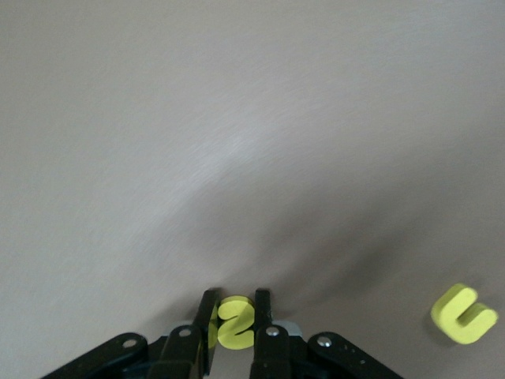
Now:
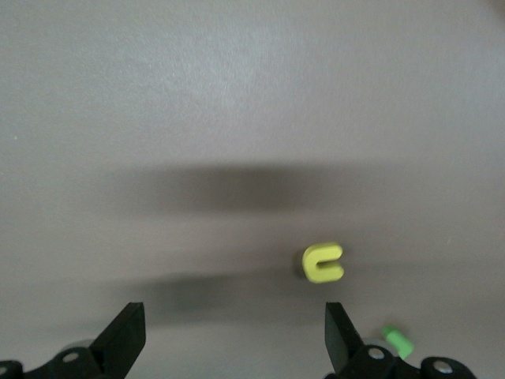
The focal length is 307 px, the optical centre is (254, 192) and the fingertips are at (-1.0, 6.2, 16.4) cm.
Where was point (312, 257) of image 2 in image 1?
[447, 313]
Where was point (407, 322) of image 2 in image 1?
out of view
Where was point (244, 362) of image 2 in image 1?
out of view
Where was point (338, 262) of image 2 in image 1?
[483, 304]
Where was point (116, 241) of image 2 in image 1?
out of view
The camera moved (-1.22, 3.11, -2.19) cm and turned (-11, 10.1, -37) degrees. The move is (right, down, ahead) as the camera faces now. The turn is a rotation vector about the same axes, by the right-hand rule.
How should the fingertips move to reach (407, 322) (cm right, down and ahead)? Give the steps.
Same point in image 1: out of view, so can't triangulate
Estimated depth ≈ 21.5 cm
Right of the camera = (x - centre x) * depth / focal length = (407 - 254) * 21.5 / 307 = 10.7 cm
Down from the camera = (y - centre y) * depth / focal length = (322 - 192) * 21.5 / 307 = 9.1 cm
From the fingertips = (right, down, depth) - fingertips = (10.7, 9.1, 21.5) - (-1.0, 6.2, 16.4) = (11.7, 2.9, 5.1) cm
Would the fingertips close on that exact spot? no
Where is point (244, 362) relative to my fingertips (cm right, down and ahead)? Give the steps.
Same point in image 1: out of view, so can't triangulate
Estimated depth ≈ 21.4 cm
Right of the camera = (x - centre x) * depth / focal length = (244 - 254) * 21.4 / 307 = -0.7 cm
Down from the camera = (y - centre y) * depth / focal length = (362 - 192) * 21.4 / 307 = 11.9 cm
From the fingertips = (right, down, depth) - fingertips = (-0.7, 11.9, 21.4) - (-1.0, 6.2, 16.4) = (0.3, 5.7, 5.0) cm
Would the fingertips close on that exact spot? no
